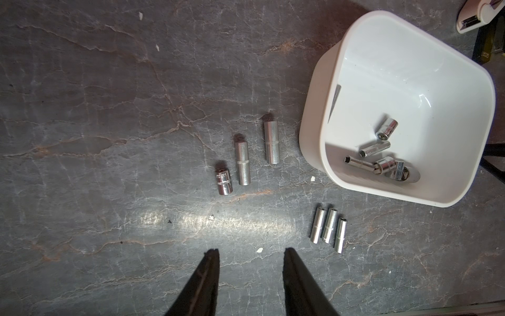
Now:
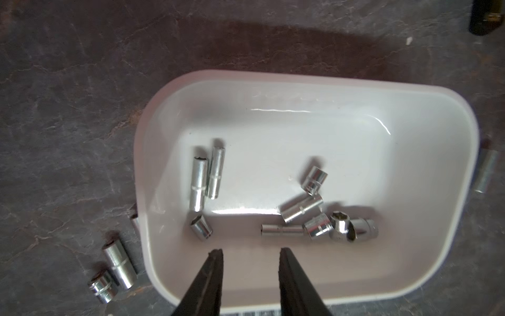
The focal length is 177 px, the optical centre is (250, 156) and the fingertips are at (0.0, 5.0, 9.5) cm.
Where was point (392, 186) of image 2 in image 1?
[427, 148]
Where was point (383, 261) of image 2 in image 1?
[425, 193]
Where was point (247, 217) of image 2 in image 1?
[339, 148]
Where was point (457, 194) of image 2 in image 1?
[479, 148]
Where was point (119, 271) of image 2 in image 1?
[243, 168]
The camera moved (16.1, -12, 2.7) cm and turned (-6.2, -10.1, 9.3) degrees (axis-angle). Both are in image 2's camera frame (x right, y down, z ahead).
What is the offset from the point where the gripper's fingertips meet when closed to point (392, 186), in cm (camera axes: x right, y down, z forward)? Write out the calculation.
Same point in image 1: (427, 148)
Lens distortion: small
With the camera's turn undone = (427, 148) rotated by (6.2, 10.1, -9.3) degrees = (503, 85)
Disparity in x = 503 − 392 = 111 px
Pixels from centre = 503 − 250 = 253 px
Depth = (focal length × move right − pixels from centre × move ahead) / disparity = (177 × 16.1 − 253 × 2.7) / 111 = (2849.7 − 683.1) / 111 = 2166.6 / 111 = 19.5 cm
Right of the camera ≈ 15.6 cm
Down from the camera ≈ 3.0 cm
Offset = (right, down, depth) − fingertips = (15.6, 3.0, 19.5) − (0.0, 5.0, 9.5) = (15.6, -2.0, 10.0) cm
Would closing now pinch that exact spot? no
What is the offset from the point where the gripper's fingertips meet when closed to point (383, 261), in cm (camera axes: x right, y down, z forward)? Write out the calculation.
Same point in image 1: (425, 193)
Lens distortion: small
With the camera's turn undone = (425, 193) rotated by (6.2, 10.1, -9.3) degrees = (502, 142)
Disparity in x = 502 − 383 = 119 px
Pixels from centre = 502 − 250 = 252 px
Depth = (focal length × move right − pixels from centre × move ahead) / disparity = (177 × 16.1 − 252 × 2.7) / 119 = (2849.7 − 680.4) / 119 = 2169.3 / 119 = 18.2 cm
Right of the camera ≈ 13.7 cm
Down from the camera ≈ 10.1 cm
Offset = (right, down, depth) − fingertips = (13.7, 10.1, 18.2) − (0.0, 5.0, 9.5) = (13.7, 5.1, 8.7) cm
Would closing now pinch that exact spot? no
